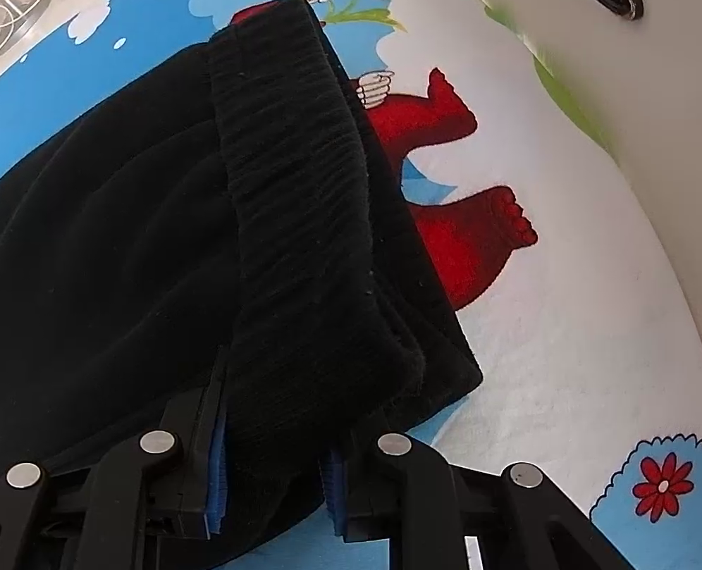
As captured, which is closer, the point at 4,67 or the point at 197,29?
the point at 197,29

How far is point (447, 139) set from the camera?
0.168 meters

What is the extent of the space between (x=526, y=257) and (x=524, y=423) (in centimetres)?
5.6

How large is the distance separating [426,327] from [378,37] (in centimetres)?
15.3

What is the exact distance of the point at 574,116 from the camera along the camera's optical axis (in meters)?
0.157

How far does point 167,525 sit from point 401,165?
148 mm

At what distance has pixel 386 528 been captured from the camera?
0.071 meters

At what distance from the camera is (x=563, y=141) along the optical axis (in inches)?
6.11

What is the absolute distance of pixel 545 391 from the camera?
0.426 feet

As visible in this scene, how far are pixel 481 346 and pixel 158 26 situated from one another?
0.306 m

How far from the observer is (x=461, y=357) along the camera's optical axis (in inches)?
5.18

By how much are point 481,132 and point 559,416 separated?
0.111 metres

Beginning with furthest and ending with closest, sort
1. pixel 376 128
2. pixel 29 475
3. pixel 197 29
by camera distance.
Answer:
pixel 197 29, pixel 376 128, pixel 29 475

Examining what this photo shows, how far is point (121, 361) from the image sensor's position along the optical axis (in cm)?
14.0

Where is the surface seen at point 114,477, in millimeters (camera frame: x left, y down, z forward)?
(40, 35, 63)

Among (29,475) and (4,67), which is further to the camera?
(4,67)

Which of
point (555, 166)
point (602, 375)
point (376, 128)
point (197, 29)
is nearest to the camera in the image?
point (602, 375)

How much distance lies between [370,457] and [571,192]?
125 mm

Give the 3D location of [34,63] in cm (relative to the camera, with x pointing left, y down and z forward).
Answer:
(31.9, -23.0, 31.5)

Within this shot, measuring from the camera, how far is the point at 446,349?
0.130 m

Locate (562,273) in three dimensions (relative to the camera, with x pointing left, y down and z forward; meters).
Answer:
(-0.075, -0.003, 0.140)

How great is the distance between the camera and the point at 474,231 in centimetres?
15.3

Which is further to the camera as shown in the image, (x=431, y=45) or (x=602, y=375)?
(x=431, y=45)
